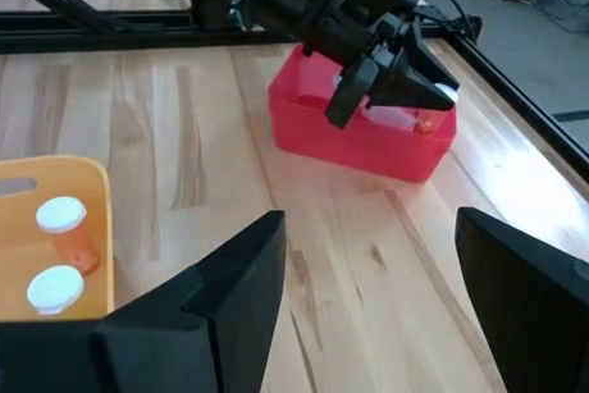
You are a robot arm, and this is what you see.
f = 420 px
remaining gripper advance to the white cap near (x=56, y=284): 9.9 cm
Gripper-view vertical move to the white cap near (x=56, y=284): down
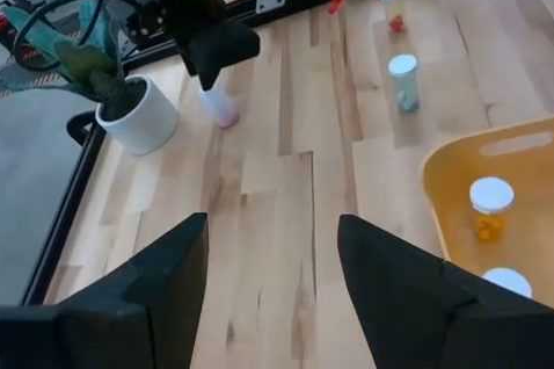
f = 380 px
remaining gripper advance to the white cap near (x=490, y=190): 14.5 cm
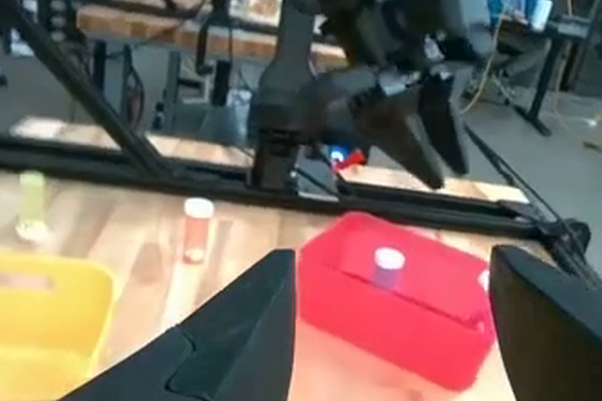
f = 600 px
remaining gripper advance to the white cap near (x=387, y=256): 39.7 cm
